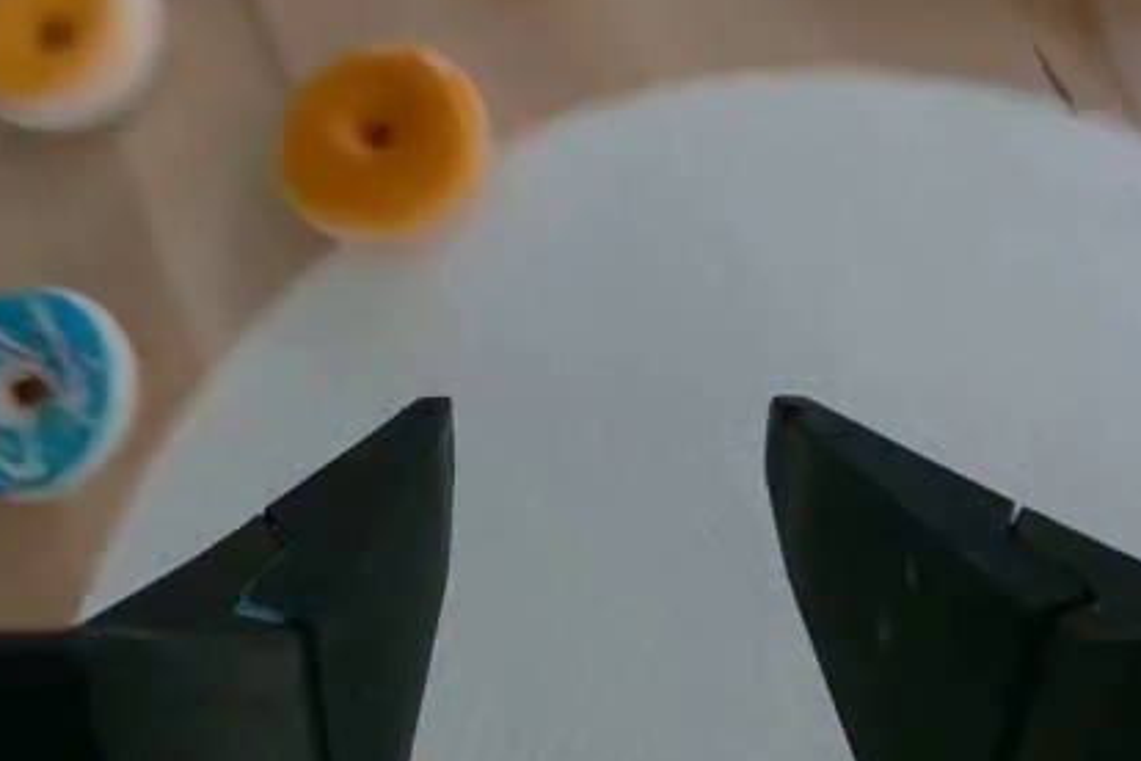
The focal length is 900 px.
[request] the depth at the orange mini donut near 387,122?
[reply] 21.0 cm
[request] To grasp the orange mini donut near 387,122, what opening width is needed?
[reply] 4.7 cm
